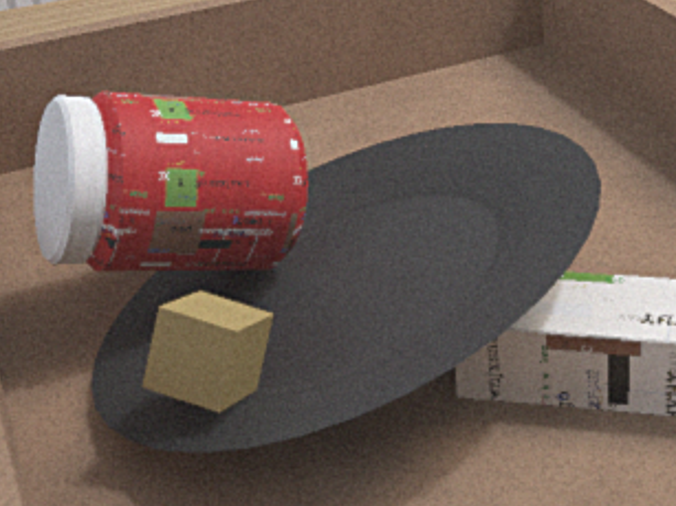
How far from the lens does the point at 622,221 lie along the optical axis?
610 millimetres

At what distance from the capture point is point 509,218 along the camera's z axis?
53.0 cm

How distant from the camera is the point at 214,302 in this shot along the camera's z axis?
0.490 meters

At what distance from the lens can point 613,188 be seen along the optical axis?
638 millimetres
